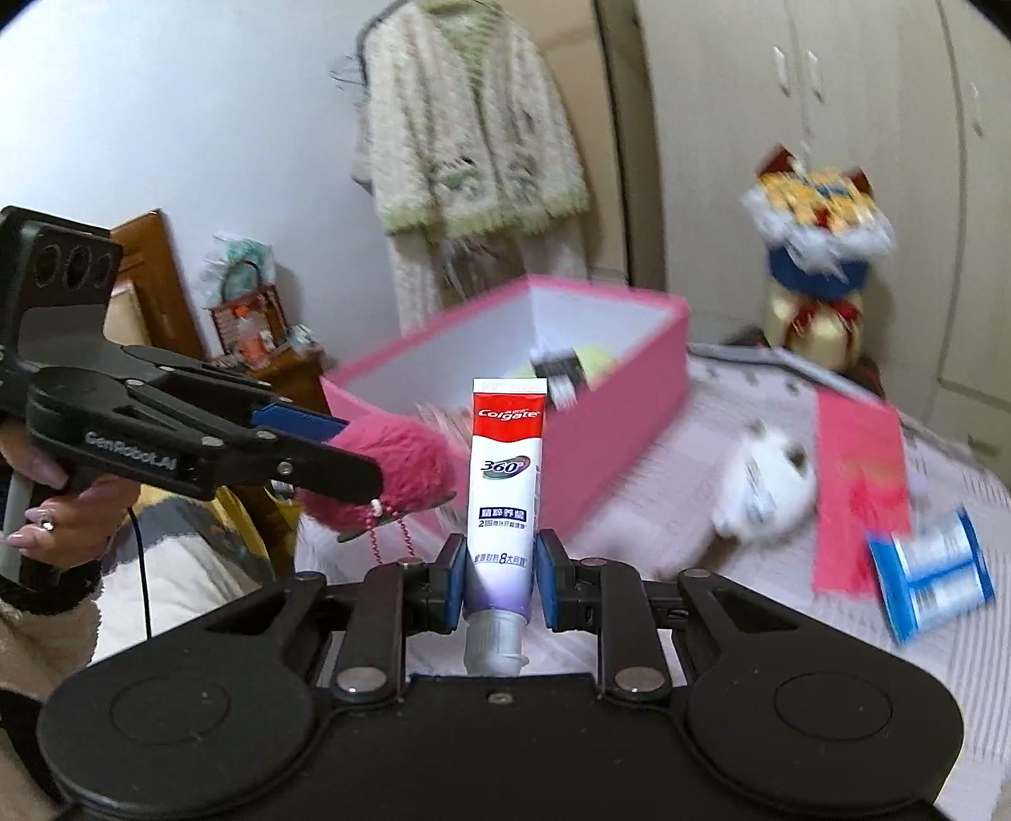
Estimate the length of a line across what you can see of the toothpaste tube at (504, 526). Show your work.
Physical span ≈ 2.1 cm
Opposite edges: (467, 525), (535, 528)
Apparent span = sqrt((535 - 467)^2 + (528 - 525)^2) = 68 px
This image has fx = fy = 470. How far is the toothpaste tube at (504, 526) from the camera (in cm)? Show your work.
Depth = focal length * physical span / apparent span = 470 * 2.1 / 68 = 14.5 cm
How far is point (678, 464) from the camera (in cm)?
39.3
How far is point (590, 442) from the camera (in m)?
0.333
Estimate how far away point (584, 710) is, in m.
0.052
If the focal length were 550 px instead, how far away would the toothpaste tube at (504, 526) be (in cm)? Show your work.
Depth = focal length * physical span / apparent span = 550 * 2.1 / 68 = 17.0 cm
